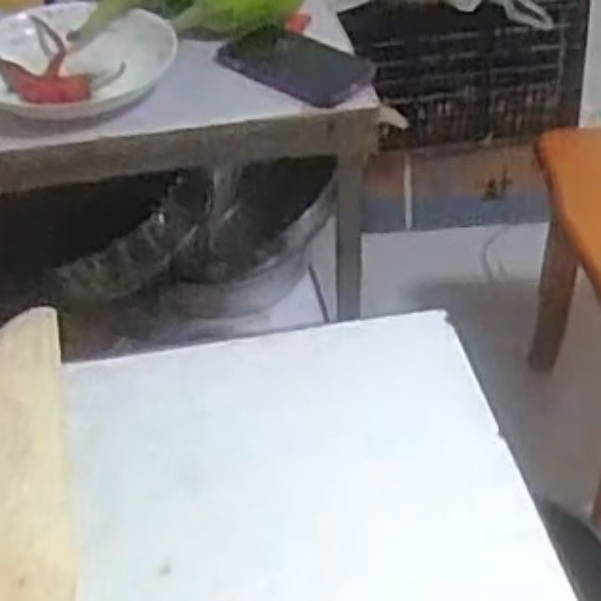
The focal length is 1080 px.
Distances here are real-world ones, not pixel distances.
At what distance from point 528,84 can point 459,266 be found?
1.296ft

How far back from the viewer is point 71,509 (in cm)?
66.9

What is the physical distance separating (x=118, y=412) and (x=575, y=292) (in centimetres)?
109.2

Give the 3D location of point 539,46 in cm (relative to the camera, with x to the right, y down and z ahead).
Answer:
(42.7, -45.4, 190.9)

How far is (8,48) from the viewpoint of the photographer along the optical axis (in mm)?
1056

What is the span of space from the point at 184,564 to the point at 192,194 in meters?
0.659

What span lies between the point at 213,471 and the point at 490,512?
18.6 centimetres

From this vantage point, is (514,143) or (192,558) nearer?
(192,558)

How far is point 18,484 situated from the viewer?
2.135 ft

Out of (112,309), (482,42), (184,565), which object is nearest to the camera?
(184,565)

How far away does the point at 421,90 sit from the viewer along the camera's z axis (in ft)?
6.308

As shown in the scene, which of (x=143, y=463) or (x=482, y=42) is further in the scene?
(x=482, y=42)

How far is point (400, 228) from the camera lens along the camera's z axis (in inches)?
85.54

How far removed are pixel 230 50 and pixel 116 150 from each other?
0.607ft

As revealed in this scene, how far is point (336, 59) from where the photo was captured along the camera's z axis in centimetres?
104.5

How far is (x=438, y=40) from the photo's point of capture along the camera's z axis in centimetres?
187.8

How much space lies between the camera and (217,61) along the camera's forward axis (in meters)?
1.064

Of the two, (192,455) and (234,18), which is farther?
(234,18)

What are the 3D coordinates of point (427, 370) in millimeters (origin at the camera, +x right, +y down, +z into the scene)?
(93, 51, 785)

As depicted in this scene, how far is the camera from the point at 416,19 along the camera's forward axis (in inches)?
73.04

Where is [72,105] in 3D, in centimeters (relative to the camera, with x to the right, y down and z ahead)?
(-20.4, -17.6, 97.4)

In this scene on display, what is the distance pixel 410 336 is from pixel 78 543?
28.9 centimetres

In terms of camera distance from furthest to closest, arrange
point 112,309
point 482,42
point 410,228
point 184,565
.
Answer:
point 410,228 → point 482,42 → point 112,309 → point 184,565
